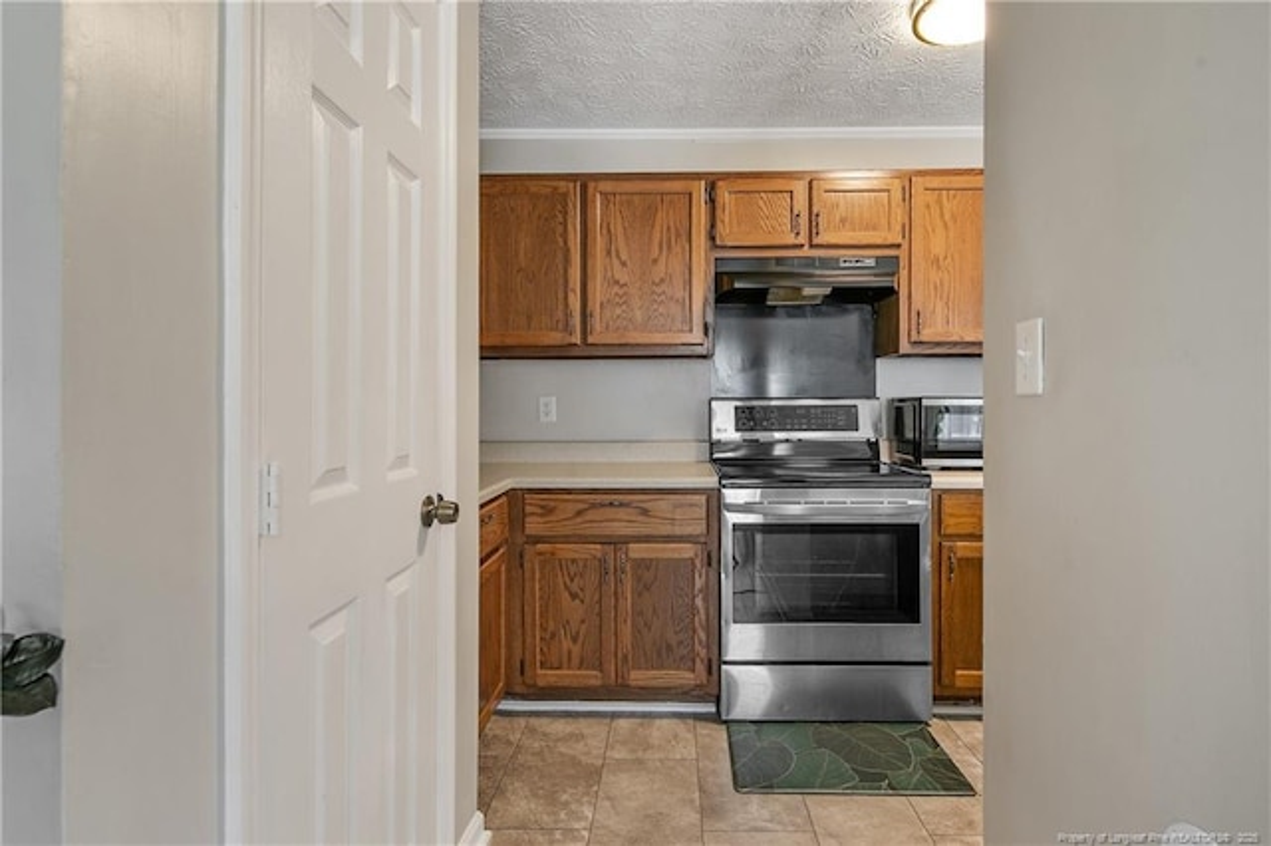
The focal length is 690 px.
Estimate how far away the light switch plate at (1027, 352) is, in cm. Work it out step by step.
Opposite edges: (1029, 319), (1029, 395)
Real span ≈ 11.4 cm
Span in pixels = 395 - 319 = 76 px
Depth = focal length · real span / span in pixels = 690 · 11.4 / 76 = 103.5 cm
